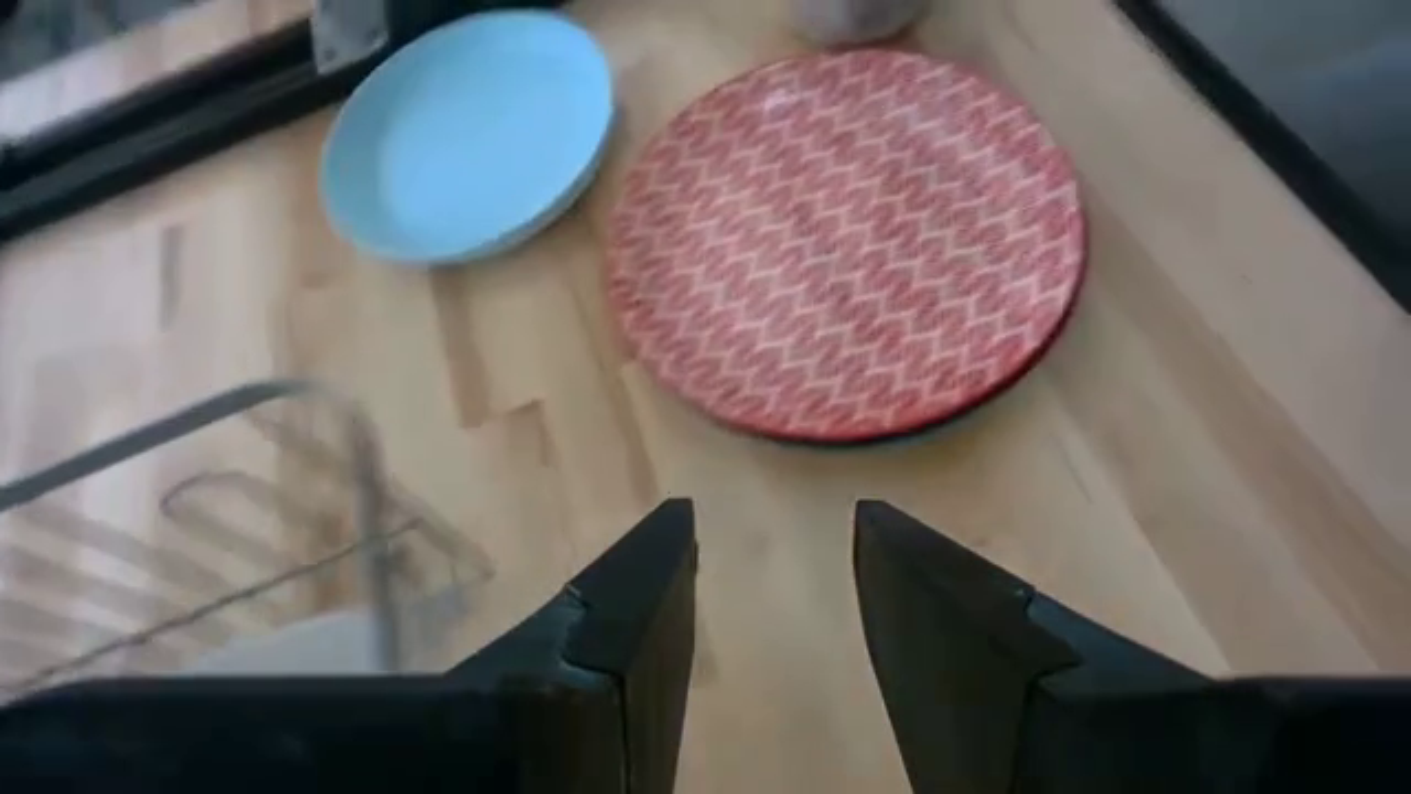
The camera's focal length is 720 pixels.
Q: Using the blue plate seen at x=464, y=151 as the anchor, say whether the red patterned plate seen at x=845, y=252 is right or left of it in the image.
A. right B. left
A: A. right
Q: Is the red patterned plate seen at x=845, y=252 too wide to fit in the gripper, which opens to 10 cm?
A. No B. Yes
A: B. Yes
